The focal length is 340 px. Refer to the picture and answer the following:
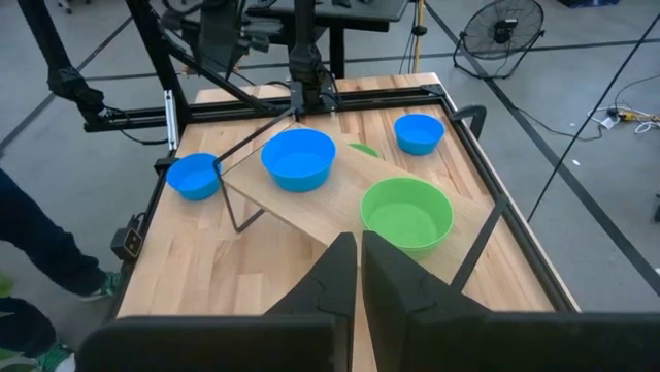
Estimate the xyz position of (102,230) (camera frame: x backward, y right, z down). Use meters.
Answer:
(-1.740, -1.181, 0.225)

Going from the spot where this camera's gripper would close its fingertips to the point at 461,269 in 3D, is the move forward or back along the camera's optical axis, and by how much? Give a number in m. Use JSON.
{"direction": "forward", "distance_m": 0.288}

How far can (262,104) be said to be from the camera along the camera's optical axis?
3.068ft

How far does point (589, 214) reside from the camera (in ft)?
5.627

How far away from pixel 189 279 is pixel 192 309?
0.195 ft

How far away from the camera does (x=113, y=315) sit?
556mm

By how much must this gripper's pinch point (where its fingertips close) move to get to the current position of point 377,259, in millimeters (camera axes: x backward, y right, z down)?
(26, 2, -1)

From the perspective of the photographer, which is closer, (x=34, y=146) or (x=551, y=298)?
(x=551, y=298)

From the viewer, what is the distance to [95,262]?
1.418 metres

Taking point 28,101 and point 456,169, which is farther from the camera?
point 28,101

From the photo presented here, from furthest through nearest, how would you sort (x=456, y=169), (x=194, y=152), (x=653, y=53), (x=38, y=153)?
(x=653, y=53) > (x=38, y=153) > (x=194, y=152) > (x=456, y=169)

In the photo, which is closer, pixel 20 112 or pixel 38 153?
pixel 38 153

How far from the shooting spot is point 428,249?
1.376 feet

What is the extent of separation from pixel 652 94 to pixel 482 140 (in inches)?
57.13

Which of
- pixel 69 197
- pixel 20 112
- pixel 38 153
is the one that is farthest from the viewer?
pixel 20 112

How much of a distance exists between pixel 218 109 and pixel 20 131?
243.8cm

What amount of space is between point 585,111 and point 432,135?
225.4 centimetres

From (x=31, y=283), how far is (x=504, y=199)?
2.020 m

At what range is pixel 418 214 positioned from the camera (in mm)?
471

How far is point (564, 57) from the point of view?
9.578 feet

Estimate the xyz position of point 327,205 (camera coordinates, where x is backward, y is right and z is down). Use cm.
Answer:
(-51.8, 0.0, 2.6)

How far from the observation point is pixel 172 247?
2.128ft

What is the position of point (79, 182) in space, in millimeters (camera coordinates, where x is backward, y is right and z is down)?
(-2012, -1505, -34)

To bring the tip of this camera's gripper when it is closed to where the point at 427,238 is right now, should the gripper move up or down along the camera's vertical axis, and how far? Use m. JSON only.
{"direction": "down", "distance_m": 0.048}

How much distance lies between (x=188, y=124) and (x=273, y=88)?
28.4 centimetres

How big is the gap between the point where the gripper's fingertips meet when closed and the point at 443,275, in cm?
35.7

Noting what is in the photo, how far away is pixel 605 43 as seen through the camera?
3069 mm
